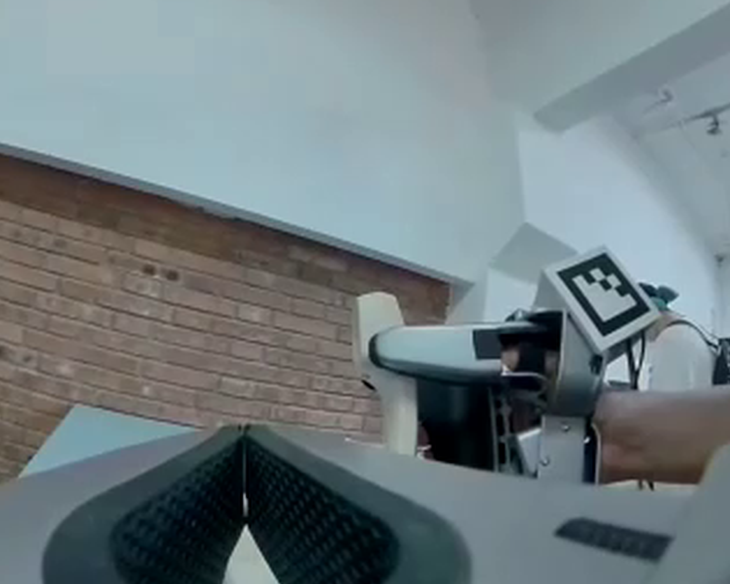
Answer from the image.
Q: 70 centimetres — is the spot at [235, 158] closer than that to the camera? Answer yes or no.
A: No.
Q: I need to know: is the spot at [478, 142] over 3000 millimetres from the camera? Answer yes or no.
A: No.
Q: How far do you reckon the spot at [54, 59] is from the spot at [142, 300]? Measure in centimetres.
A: 81.5
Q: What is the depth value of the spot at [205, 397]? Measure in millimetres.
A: 975
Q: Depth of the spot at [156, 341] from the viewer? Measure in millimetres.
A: 900
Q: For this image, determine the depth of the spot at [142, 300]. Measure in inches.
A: 34.7
